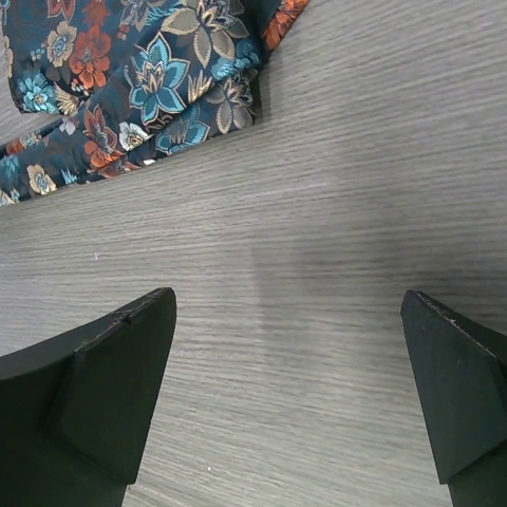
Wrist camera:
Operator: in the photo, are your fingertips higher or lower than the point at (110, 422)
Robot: Higher
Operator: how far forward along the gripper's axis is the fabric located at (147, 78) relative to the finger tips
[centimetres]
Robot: Approximately 8.4 cm
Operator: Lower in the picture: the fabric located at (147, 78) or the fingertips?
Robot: The fingertips
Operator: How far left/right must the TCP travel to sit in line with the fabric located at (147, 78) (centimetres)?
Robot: Left: 6.0 cm
